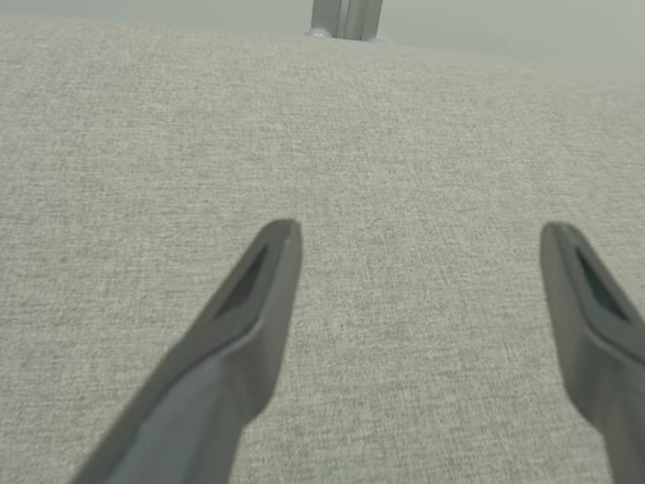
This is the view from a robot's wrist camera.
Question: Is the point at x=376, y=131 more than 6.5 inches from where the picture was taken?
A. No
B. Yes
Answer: B

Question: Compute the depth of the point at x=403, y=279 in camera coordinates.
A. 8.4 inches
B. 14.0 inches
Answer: A

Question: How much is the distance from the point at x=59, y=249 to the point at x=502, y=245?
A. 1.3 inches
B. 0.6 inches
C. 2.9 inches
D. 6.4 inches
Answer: D

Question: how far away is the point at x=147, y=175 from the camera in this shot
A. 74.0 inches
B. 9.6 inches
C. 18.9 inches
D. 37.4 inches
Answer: B

